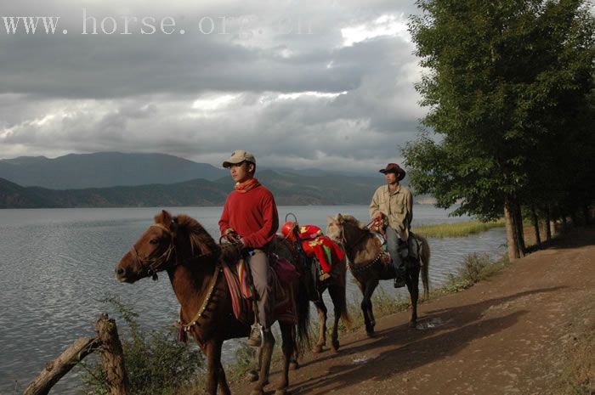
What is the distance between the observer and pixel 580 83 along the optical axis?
2122 cm

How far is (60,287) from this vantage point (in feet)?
88.0

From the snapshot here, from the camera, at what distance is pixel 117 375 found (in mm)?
6016

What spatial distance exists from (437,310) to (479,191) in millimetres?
9070

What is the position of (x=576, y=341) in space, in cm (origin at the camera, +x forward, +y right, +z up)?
(679, 421, -218)

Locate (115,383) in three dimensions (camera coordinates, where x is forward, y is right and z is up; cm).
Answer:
(601, -243, -249)

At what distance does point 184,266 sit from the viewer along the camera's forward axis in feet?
19.1

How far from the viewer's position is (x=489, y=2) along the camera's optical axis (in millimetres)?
17531

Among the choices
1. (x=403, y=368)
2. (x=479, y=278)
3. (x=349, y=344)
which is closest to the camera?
(x=403, y=368)

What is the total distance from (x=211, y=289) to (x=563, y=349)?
17.4 feet

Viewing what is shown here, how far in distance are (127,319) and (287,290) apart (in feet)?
14.4

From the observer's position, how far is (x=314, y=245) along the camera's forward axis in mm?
8750

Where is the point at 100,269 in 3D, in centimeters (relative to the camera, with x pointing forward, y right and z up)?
(3378, -1477, -542)

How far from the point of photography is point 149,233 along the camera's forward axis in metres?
5.49

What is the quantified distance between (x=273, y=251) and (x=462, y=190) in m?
14.2

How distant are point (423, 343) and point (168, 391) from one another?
507cm

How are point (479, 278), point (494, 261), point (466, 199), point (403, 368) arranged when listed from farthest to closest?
point (494, 261) → point (466, 199) → point (479, 278) → point (403, 368)

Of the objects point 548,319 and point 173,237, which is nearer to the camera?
point 173,237

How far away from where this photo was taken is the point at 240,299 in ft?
19.9

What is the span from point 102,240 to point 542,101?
54780 millimetres

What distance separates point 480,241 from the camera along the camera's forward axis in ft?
146

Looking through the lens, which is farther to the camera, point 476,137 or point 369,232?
point 476,137
